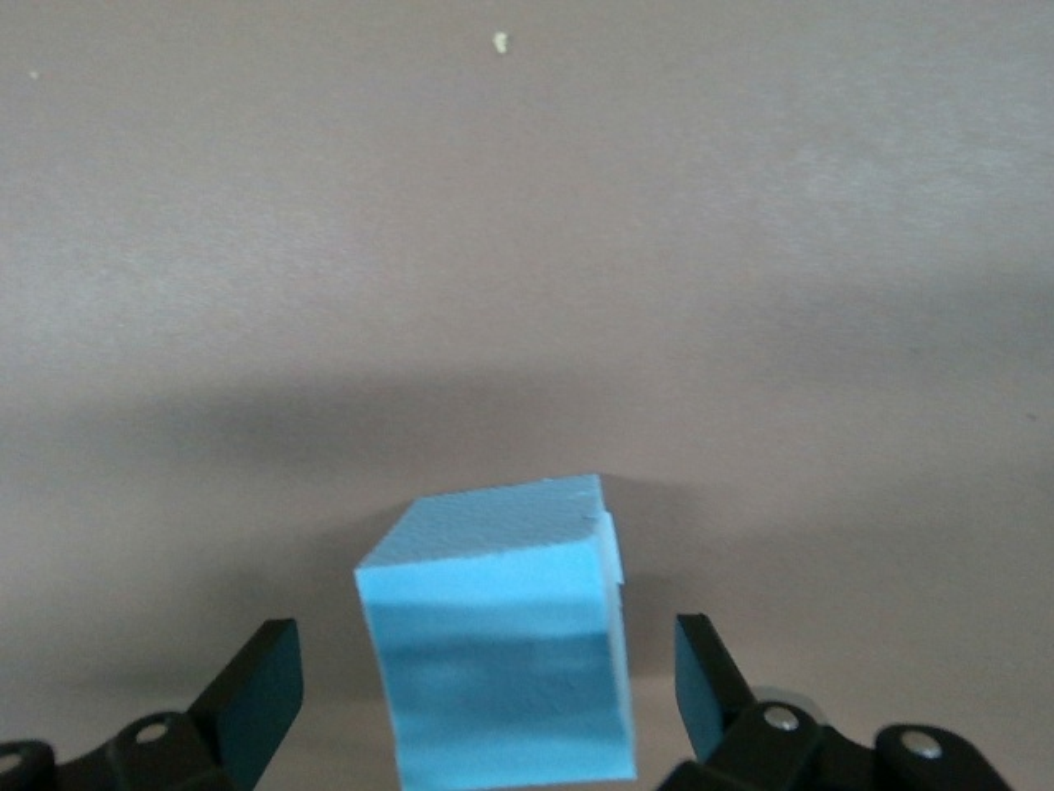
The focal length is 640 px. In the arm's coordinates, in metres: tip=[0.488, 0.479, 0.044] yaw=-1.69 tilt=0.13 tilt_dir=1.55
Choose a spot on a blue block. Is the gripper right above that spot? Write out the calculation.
Blue block: at (488, 594)
Going straight down, the gripper lands at: (489, 630)
Error right in the image ≈ 0.005 m
Error up in the image ≈ 0.022 m
Image right, in the arm's axes = (cos(yaw), sin(yaw)) = (cos(-1.69), sin(-1.69)) = (-0.119, -0.993)
Image up, in the arm's axes = (-sin(yaw), cos(yaw)) = (0.993, -0.119)
Move = error right · image right + error up · image up = 0.005 · (-0.119, -0.993) + 0.022 · (0.993, -0.119) = (0.021, -0.008) m
Goal = tip + move = (0.488, 0.479) + (0.021, -0.008) = (0.509, 0.471) m
Distance to move = √(0.021² + (-0.008)²) = 0.022 m
Lined up (within 0.02 m)? 0.022 ≥ 0.02, so no
